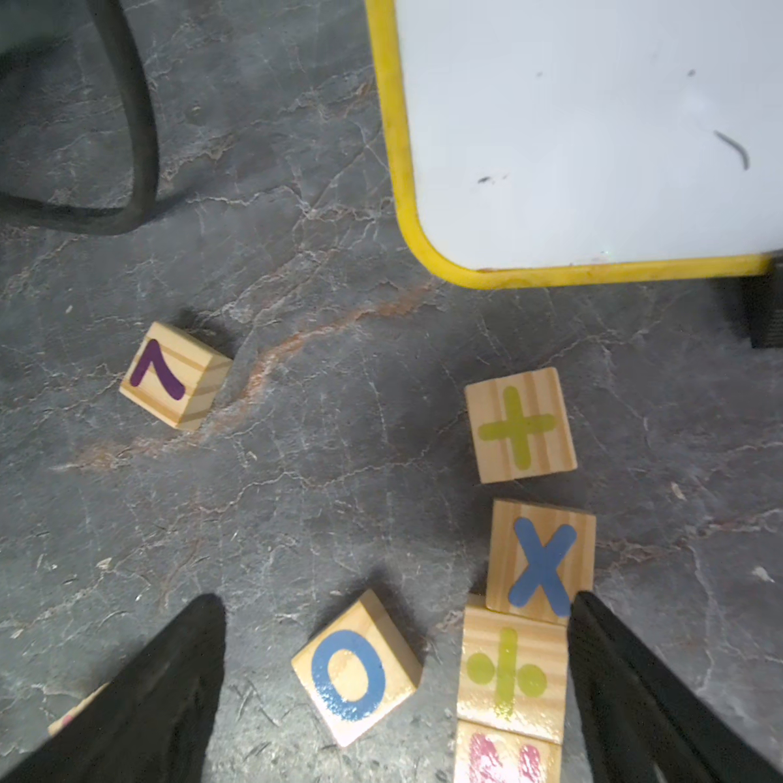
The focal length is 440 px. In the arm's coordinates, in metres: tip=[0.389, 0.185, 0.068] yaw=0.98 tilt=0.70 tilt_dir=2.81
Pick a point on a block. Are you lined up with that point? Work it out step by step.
Block: at (357, 667)
Where the gripper would land if lowered straight down: (434, 575)
Gap right in the image ≈ -0.023 m
Gap up in the image ≈ -0.024 m
Image right, in the arm's axes = (cos(yaw), sin(yaw)) = (cos(0.98), sin(0.98)) = (0.557, 0.830)
Image up, in the arm's axes = (-sin(yaw), cos(yaw)) = (-0.830, 0.557)
Move = gap right × image right + gap up × image up = -0.023 × (0.557, 0.830) + (-0.024) × (-0.830, 0.557) = (0.007, -0.032) m
Target = tip + move = (0.389, 0.185) + (0.007, -0.032) = (0.396, 0.153) m
Distance to move = √(0.007² + (-0.032)²) = 0.033 m
Lined up (within 0.02 m)? 0.033 ≥ 0.02, so no
